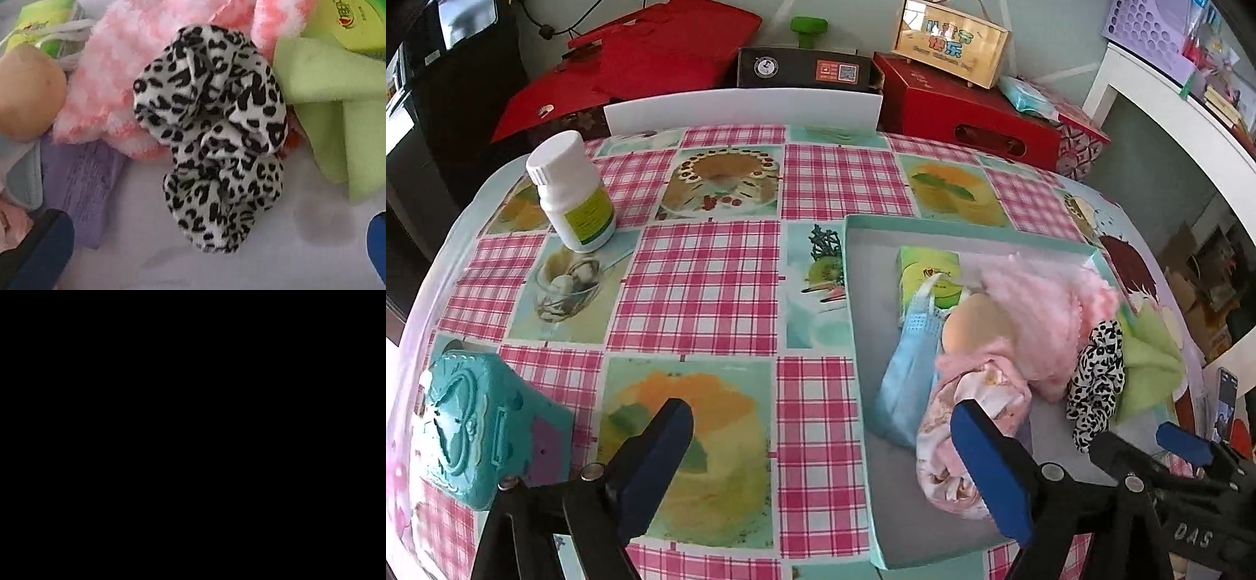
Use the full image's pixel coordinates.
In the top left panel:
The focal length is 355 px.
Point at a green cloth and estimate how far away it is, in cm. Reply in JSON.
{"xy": [377, 105], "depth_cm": 12.9}
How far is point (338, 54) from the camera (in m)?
0.130
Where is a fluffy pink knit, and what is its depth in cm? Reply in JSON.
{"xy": [142, 47], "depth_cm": 18.3}
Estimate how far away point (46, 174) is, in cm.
16.7
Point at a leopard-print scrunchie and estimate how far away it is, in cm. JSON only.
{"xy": [217, 129], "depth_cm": 14.3}
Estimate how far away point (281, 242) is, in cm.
15.7
